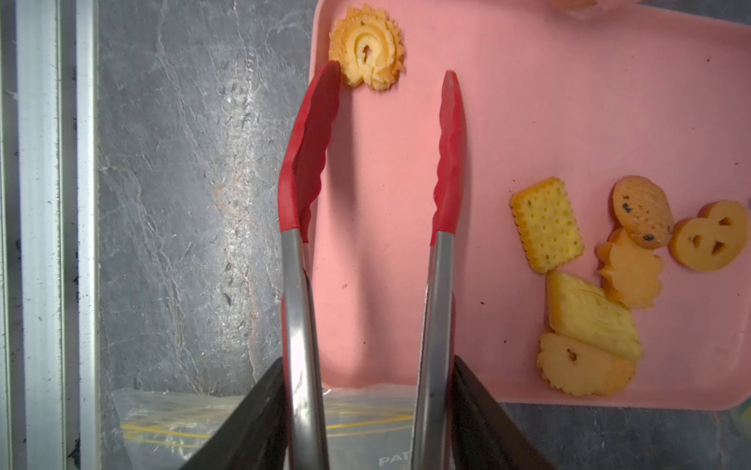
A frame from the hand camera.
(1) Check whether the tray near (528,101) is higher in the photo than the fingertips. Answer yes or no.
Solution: Yes
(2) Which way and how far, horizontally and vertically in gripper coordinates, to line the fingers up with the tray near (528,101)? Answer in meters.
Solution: Right 0.094 m, then up 0.080 m
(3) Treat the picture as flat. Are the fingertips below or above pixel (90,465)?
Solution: Above
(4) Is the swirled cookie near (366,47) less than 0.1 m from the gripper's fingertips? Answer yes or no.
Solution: No
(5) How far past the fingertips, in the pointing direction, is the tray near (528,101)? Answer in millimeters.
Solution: Around 111 mm
